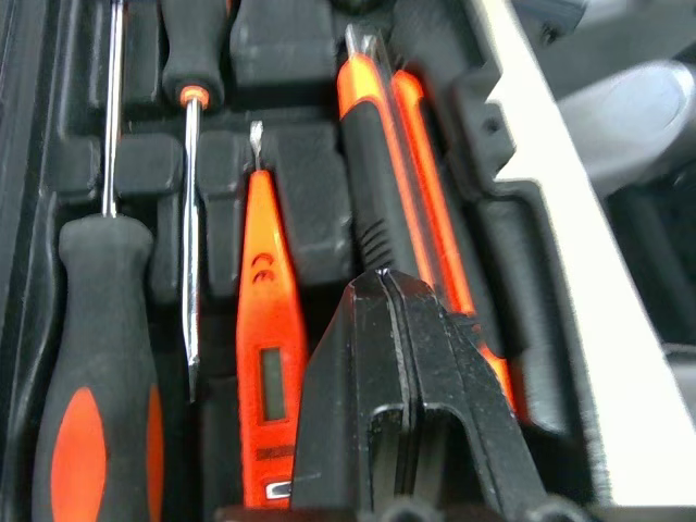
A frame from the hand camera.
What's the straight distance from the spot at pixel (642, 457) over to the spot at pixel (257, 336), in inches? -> Approx. 4.5 inches.
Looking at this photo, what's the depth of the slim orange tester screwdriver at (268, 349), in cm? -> Approx. 10.4 centimeters.
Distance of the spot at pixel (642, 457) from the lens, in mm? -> Approx. 120 millimeters.
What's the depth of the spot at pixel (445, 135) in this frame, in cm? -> Approx. 13.3 centimeters.
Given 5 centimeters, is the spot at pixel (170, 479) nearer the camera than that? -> No.
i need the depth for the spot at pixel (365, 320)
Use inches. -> Approx. 2.8 inches.
